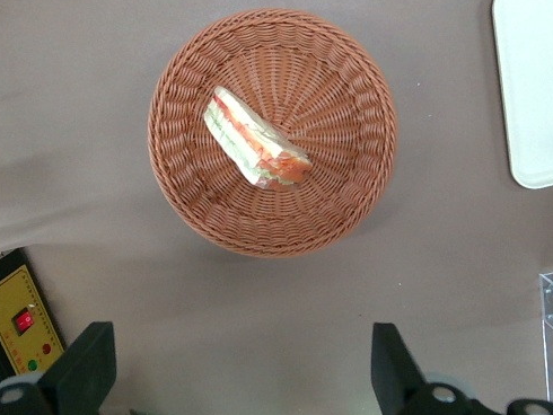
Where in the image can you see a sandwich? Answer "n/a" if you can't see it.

(x=253, y=139)

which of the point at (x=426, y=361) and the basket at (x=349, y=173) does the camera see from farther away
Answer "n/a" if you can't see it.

The point at (x=426, y=361)

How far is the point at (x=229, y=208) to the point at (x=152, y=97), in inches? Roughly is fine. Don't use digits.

Seven inches

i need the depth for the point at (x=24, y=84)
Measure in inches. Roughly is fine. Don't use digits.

Twenty-two inches

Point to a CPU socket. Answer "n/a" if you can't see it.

n/a

